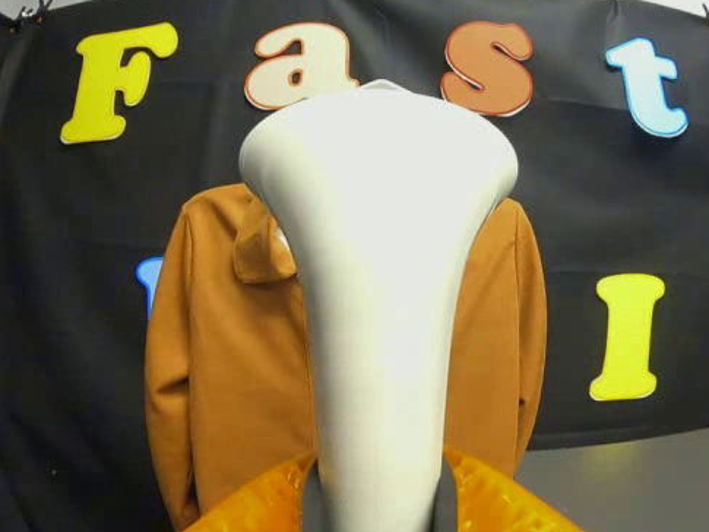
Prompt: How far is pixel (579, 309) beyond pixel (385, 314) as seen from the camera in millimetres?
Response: 744 mm

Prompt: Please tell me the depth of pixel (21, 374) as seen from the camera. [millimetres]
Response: 862 mm

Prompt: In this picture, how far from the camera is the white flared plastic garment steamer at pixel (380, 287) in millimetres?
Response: 120 mm

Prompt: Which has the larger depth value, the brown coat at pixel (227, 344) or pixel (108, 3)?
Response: Pixel (108, 3)

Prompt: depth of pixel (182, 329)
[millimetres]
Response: 481 mm

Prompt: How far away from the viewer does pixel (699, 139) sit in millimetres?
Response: 839 mm

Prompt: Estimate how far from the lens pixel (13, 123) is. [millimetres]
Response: 898 mm

